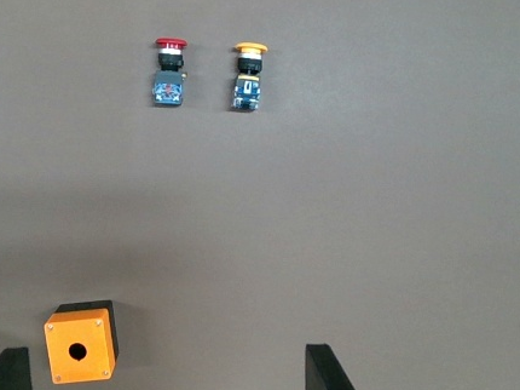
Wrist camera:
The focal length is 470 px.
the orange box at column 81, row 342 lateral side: Left
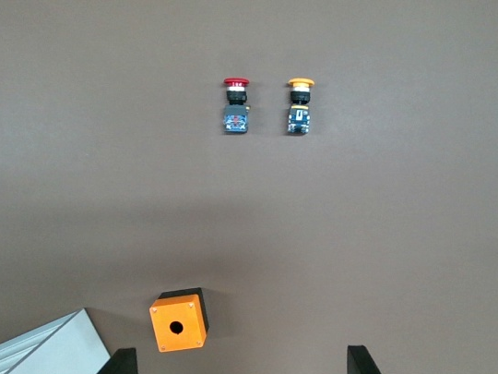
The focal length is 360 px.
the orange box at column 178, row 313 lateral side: Left
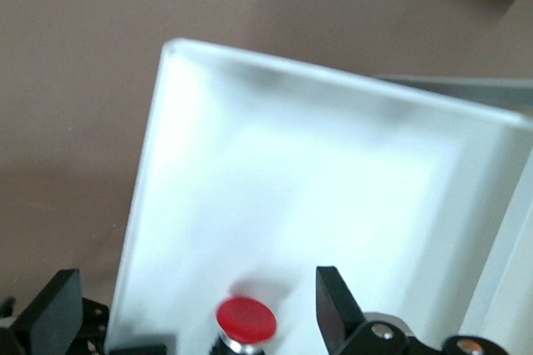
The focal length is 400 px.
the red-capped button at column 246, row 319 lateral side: Right
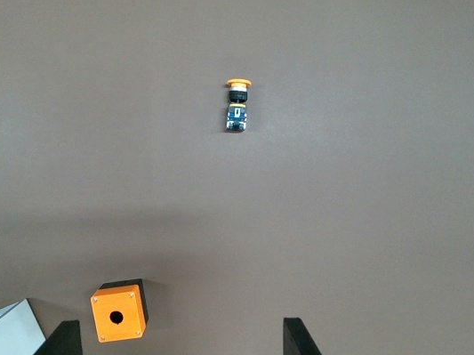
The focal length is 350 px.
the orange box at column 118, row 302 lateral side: Left
